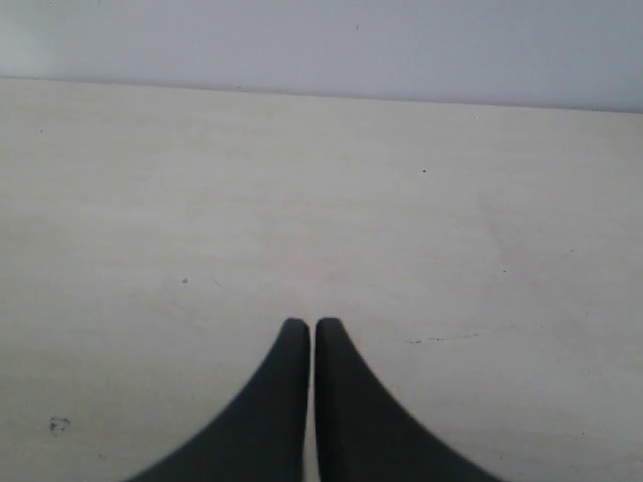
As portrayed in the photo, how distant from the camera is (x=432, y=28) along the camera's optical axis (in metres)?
0.598

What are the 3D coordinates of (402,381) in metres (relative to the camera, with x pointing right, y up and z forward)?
(0.051, -0.102, 0.311)

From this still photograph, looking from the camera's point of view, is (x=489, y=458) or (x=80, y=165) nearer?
(x=489, y=458)

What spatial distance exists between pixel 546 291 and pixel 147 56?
552mm

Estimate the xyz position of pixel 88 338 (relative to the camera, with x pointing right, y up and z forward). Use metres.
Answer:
(-0.153, -0.079, 0.330)

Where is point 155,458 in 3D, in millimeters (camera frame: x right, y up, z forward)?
(-89, -130, 271)

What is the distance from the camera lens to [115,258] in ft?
1.291

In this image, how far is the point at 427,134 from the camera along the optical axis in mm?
577

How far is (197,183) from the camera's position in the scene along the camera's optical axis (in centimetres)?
48.3

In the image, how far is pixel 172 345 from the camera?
0.327 metres

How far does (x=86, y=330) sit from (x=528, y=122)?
0.529 m

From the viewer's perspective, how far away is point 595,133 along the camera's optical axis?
1.923 feet

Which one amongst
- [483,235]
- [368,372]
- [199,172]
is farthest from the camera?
[199,172]

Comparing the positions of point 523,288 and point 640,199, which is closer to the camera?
point 523,288

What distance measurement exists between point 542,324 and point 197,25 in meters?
0.516

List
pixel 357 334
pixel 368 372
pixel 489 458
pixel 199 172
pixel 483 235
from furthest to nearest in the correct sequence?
pixel 199 172 > pixel 483 235 > pixel 357 334 > pixel 489 458 > pixel 368 372

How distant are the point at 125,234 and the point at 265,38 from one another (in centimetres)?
32.8

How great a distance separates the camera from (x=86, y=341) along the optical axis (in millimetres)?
328

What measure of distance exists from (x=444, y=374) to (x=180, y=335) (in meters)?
0.175

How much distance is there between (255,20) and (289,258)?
349 mm

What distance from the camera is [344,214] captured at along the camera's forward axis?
44.6 cm

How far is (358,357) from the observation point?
0.097 m
